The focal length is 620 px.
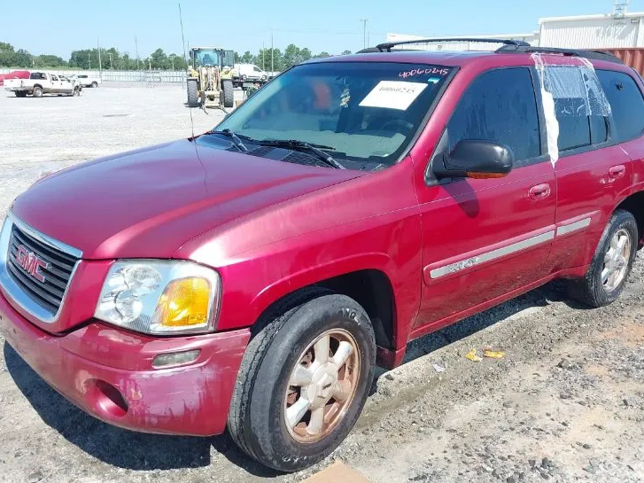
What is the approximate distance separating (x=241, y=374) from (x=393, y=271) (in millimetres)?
875

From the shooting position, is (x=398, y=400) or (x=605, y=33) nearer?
(x=398, y=400)

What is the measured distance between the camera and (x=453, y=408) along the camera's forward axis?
339 cm

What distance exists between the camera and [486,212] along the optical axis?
333cm

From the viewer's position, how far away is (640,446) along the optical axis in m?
3.10

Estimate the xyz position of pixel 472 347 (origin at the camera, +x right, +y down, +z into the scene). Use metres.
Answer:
(1.01, 0.71, 4.16)

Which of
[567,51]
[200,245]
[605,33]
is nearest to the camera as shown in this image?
[200,245]

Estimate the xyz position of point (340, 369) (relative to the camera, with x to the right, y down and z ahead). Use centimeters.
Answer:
(9, 60, 294)

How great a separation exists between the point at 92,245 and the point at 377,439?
1675 millimetres

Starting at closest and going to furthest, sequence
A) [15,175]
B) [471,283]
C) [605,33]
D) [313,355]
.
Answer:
[313,355] < [471,283] < [15,175] < [605,33]

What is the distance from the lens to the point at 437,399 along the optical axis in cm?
348

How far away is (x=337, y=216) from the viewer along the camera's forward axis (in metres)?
2.67

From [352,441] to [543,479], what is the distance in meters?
0.89

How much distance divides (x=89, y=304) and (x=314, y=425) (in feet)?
3.82

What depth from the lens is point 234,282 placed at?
2319 mm

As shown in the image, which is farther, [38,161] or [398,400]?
[38,161]

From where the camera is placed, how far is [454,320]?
11.6ft

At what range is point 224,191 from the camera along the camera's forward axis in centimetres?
272

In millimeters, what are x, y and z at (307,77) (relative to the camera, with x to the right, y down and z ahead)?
(-91, -1048, 3941)

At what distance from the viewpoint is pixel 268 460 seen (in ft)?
8.71

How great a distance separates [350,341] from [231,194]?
2.86 feet

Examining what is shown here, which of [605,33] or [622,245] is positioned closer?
[622,245]

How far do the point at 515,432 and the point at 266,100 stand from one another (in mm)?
2493
